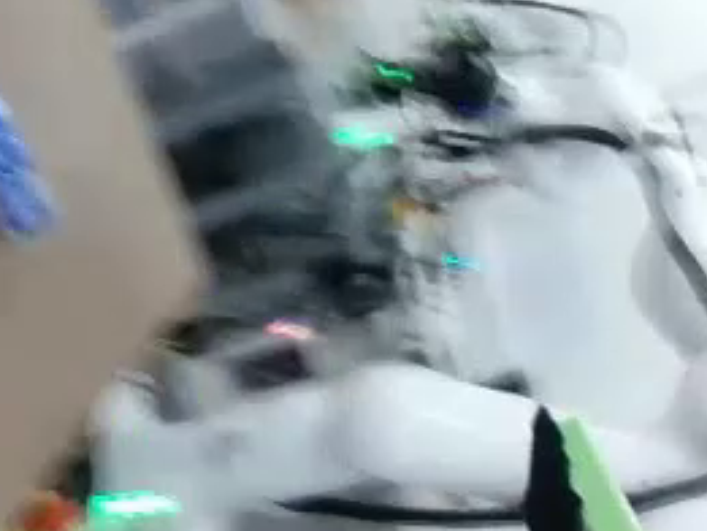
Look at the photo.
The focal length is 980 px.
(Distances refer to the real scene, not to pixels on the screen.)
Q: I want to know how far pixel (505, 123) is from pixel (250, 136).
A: 6.4 feet
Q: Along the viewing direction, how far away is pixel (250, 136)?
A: 9.9 feet
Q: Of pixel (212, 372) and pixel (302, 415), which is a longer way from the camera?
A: pixel (212, 372)
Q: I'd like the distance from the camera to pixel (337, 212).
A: 8.7 feet
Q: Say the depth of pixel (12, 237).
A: 2.6 feet
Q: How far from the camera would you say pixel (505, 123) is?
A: 3.7 feet
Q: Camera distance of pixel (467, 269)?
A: 9.6 feet
